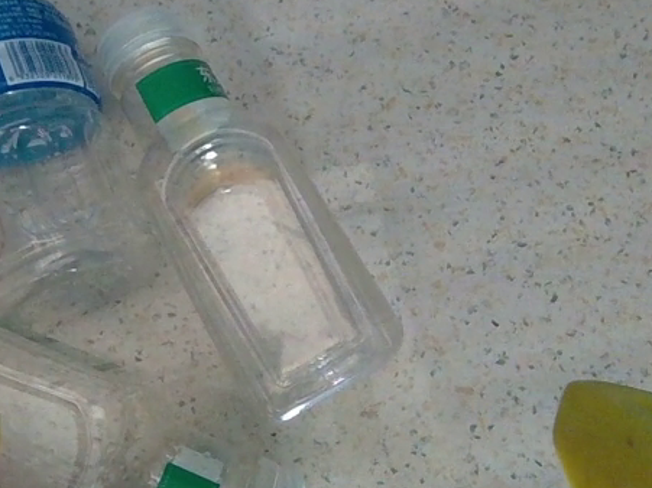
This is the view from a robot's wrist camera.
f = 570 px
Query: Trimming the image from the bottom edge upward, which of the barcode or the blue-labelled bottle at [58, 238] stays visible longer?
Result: the barcode
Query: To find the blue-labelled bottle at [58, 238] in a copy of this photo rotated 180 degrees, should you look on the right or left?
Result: right
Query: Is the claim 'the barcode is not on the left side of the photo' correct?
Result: no
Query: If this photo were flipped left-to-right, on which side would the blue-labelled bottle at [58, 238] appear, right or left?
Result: right
